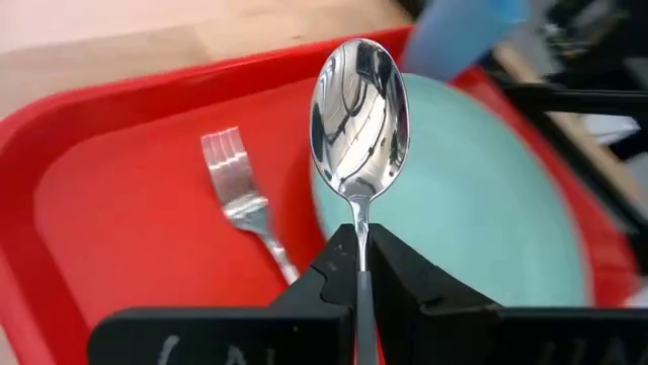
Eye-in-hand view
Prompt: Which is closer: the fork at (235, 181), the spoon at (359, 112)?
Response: the spoon

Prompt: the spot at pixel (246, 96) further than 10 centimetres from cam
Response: yes

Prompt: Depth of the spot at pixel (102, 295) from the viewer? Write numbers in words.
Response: seventeen centimetres

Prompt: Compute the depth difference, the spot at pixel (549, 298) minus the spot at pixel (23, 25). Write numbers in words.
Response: five centimetres

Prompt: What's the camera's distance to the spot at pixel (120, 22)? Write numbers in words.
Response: twenty-five centimetres

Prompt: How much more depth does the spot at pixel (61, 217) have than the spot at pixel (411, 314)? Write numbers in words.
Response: twelve centimetres

